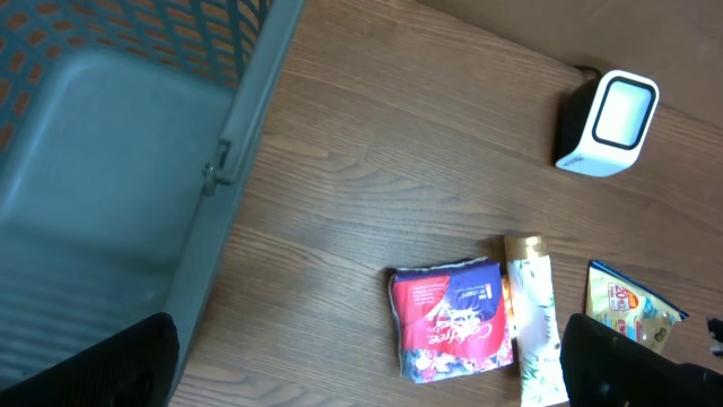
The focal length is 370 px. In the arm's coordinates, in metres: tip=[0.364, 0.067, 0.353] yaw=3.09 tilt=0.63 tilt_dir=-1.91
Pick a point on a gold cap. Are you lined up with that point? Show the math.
Gold cap: at (525, 247)
Going straight down, the gripper lands at: (301, 275)
Error right in the picture ~ 0.263 m
Error up in the picture ~ 0.036 m
Picture right, in the arm's axes = (cos(yaw), sin(yaw)) = (cos(3.09), sin(3.09)) = (-0.999, 0.052)
Picture up, in the arm's axes = (-sin(yaw), cos(yaw)) = (-0.052, -0.999)
Move = error right * picture right + error up * picture up = 0.263 * (-0.999, 0.052) + 0.036 * (-0.052, -0.999) = (-0.265, -0.022) m
New position = tip + move = (0.364, 0.067) + (-0.265, -0.022) = (0.099, 0.045) m
Distance to move = sqrt((-0.265)**2 + (-0.022)**2) = 0.266 m
Lined up (within 0.02 m)? 0.266 >= 0.02, so no
